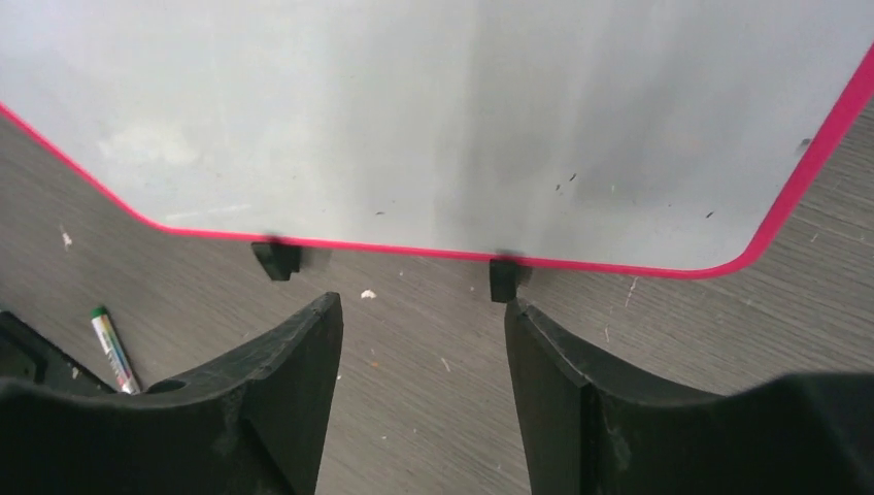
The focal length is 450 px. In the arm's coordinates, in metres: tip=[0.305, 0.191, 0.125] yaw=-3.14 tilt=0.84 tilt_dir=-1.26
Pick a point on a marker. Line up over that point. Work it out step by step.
Marker: at (104, 330)
Where the gripper would land: (488, 269)
Gap right in the image ≈ -0.312 m
Gap up in the image ≈ -0.064 m
Image right, in the arm's axes = (cos(yaw), sin(yaw)) = (cos(-3.14), sin(-3.14)) = (-1.000, -0.002)
Image up, in the arm's axes = (-sin(yaw), cos(yaw)) = (0.002, -1.000)
Move = gap right × image right + gap up × image up = -0.312 × (-1.000, -0.002) + (-0.064) × (0.002, -1.000) = (0.312, 0.065) m
Goal = tip + move = (0.305, 0.191) + (0.312, 0.065) = (0.617, 0.256) m
Length of the move = √(0.312² + 0.065²) = 0.319 m
Lined up already (within 0.02 m)? 0.319 ≥ 0.02, so no
